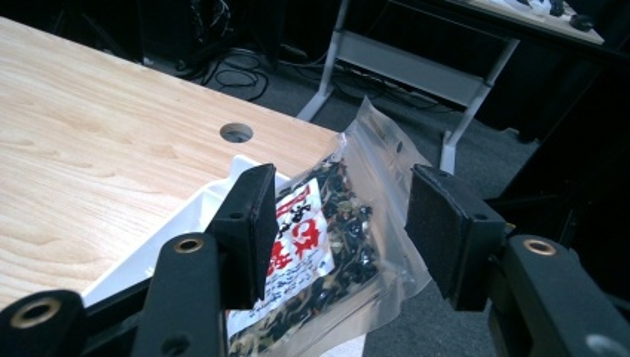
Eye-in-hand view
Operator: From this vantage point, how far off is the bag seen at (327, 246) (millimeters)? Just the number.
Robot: 195
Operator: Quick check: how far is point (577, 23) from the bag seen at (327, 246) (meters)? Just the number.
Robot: 1.191
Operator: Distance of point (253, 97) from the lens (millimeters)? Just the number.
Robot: 1677
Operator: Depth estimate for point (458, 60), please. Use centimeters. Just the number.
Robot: 156.4
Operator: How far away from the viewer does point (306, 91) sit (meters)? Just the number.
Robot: 1.820
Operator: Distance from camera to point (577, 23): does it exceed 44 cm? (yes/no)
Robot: Yes.
